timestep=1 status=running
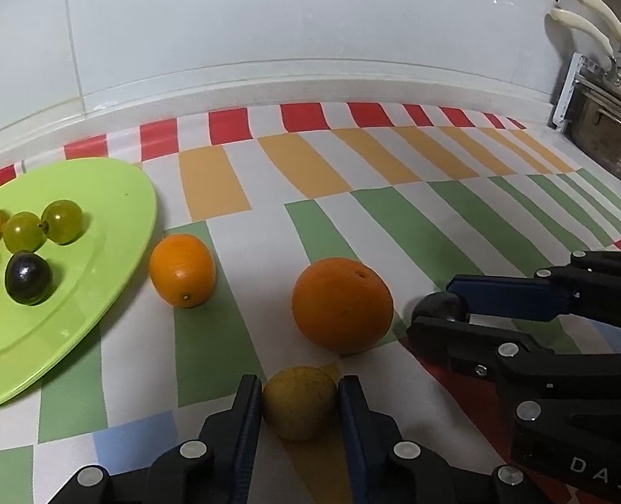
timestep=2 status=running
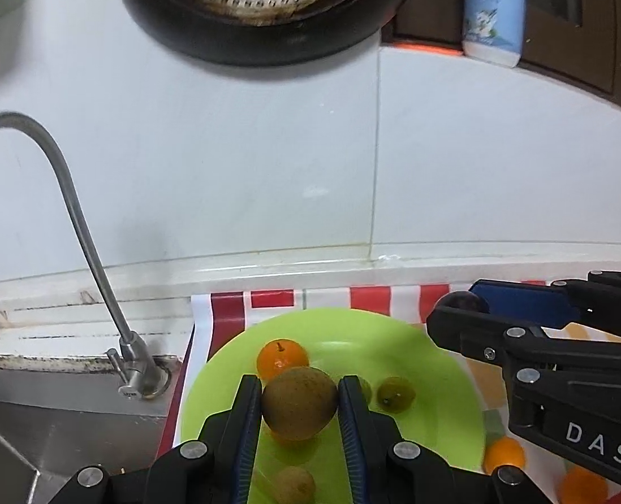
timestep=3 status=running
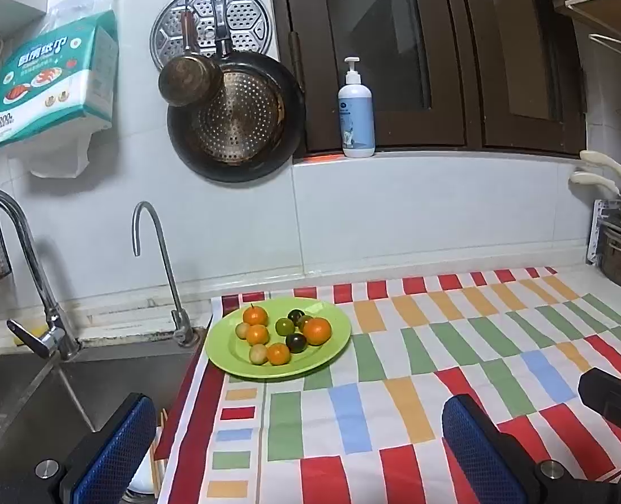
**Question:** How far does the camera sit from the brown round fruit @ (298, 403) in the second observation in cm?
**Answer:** about 10.4 cm

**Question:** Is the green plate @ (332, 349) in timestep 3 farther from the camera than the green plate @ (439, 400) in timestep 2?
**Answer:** yes

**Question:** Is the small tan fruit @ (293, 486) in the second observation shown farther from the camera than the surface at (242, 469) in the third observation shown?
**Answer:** no

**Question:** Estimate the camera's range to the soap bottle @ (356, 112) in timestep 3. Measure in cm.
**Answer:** about 56.9 cm

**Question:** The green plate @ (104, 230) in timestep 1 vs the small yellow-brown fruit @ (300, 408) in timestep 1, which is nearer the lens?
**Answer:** the small yellow-brown fruit

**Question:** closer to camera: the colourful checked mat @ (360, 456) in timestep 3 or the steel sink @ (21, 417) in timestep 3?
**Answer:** the colourful checked mat

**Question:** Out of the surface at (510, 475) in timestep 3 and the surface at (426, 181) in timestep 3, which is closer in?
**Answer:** the surface at (510, 475) in timestep 3

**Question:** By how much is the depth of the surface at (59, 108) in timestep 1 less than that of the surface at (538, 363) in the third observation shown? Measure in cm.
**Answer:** 14.8 cm

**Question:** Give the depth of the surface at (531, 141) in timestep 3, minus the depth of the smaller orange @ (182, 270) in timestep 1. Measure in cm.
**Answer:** 52.1 cm

